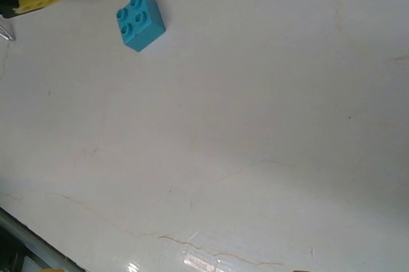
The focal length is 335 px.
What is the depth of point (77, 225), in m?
0.32
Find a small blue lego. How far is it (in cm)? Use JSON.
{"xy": [140, 21], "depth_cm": 26.0}
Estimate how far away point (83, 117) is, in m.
0.33
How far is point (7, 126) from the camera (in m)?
0.41
